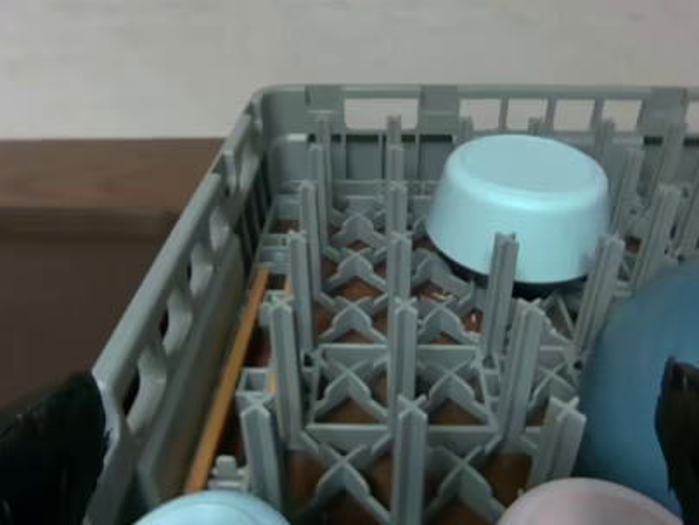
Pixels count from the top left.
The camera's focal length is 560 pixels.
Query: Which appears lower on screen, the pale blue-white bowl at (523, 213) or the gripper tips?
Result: the gripper tips
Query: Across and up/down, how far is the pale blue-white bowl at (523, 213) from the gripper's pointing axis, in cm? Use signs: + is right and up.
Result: (8.4, -5.9)
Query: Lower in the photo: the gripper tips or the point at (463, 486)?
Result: the point at (463, 486)
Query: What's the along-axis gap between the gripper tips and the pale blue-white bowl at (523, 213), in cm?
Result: 20.9
